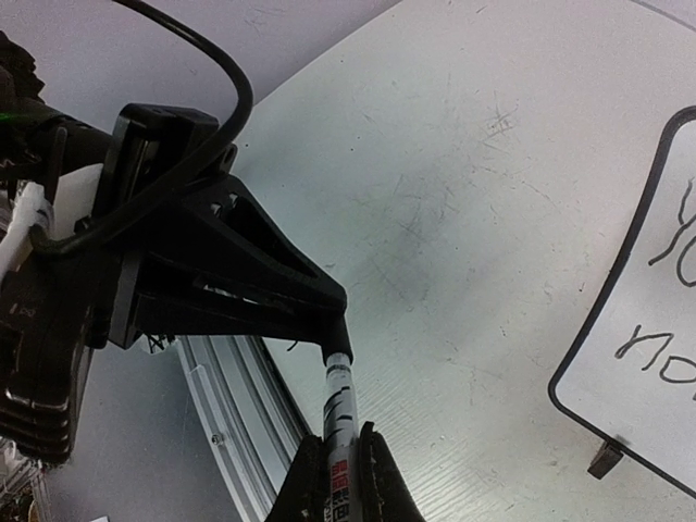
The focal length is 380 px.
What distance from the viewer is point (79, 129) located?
0.129m

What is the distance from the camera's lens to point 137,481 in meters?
0.355

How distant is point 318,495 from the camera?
0.247ft

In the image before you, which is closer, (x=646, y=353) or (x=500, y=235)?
(x=646, y=353)

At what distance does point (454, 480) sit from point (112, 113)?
2.118ft

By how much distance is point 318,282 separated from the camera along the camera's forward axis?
148 millimetres

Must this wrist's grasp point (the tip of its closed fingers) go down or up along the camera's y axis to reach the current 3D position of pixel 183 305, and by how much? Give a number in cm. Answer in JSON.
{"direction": "up", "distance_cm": 3.6}

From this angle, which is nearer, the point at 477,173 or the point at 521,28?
the point at 477,173

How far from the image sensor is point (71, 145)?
122mm

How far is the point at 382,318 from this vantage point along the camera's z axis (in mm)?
330

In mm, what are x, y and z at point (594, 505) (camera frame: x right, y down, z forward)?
(187, 178, 190)

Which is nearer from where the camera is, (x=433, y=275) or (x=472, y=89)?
(x=433, y=275)

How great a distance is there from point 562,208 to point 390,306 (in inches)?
7.19

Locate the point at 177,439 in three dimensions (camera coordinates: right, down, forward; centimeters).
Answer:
(-18.1, 19.6, 35.7)

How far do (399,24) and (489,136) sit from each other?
302 millimetres

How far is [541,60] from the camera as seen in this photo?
37.1 centimetres

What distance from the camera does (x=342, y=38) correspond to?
582mm

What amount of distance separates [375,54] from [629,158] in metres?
0.381

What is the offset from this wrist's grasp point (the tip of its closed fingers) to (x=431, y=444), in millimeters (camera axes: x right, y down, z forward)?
(69, 92, 172)

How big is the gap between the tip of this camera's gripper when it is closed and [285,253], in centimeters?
8.9

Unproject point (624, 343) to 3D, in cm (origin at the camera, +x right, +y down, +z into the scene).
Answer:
(15.7, 4.4, 16.3)

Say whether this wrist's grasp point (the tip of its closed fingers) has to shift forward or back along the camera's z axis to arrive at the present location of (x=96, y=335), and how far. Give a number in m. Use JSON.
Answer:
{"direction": "forward", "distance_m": 0.036}

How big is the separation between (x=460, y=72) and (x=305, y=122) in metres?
0.221

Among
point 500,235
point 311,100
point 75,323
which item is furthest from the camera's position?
point 311,100

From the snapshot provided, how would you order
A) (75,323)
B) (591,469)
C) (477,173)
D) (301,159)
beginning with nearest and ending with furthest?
(75,323) → (591,469) → (477,173) → (301,159)

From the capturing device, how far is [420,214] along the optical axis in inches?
14.03

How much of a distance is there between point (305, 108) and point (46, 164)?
17.35 inches
